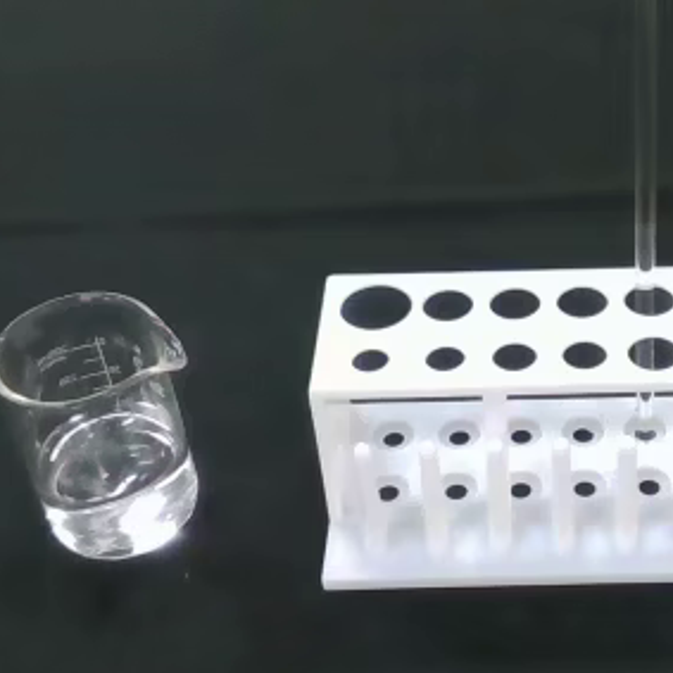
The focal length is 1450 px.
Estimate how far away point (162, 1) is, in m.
0.992
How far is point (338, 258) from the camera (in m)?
0.779
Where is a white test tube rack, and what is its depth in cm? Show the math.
Pixel: (595, 422)
Endpoints: (592, 269), (598, 580)
Size in pixels = √((598 − 592)² + (580 − 269)²) = 311 px
True size ≈ 13.2 cm
Distance from the camera = focal length × true size ÷ size in pixels = 1450 × 13.2 ÷ 311 = 61.5 cm
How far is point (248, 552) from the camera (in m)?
0.630
